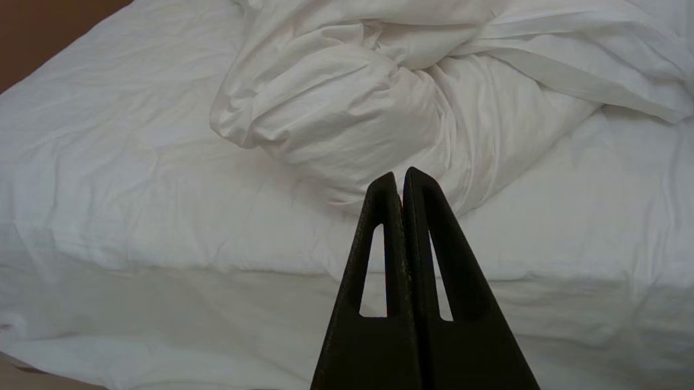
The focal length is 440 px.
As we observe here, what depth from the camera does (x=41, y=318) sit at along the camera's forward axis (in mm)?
622

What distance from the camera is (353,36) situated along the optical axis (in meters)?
0.382

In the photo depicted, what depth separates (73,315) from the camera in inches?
23.18

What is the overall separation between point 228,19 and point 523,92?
0.632 m

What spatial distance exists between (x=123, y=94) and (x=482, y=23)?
1.728 feet

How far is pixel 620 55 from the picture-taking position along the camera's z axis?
47.3 centimetres

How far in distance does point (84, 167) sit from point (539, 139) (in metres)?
0.537

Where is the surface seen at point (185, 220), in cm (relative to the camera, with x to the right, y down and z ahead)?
(-17.8, 2.9, 49.2)

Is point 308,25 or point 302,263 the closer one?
point 308,25

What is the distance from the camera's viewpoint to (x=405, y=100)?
14.85 inches

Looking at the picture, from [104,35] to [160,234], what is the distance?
58.5 centimetres

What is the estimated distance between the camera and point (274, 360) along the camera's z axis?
21.81 inches

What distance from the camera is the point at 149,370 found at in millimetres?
619

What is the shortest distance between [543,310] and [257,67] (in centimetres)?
36.2

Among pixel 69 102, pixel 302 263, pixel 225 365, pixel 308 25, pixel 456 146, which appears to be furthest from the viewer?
pixel 69 102

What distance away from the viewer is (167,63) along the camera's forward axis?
2.467ft

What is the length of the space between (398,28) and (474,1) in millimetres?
92

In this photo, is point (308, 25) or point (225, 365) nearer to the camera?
point (308, 25)

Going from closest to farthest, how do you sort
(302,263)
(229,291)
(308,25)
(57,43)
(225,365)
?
(308,25) → (302,263) → (229,291) → (225,365) → (57,43)

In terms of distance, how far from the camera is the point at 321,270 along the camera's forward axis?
1.491 ft

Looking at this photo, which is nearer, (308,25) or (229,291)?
(308,25)

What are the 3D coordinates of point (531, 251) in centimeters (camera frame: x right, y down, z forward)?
(18.4, 5.6, 42.8)

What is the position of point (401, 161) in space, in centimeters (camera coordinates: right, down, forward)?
(5.0, -3.0, 39.8)
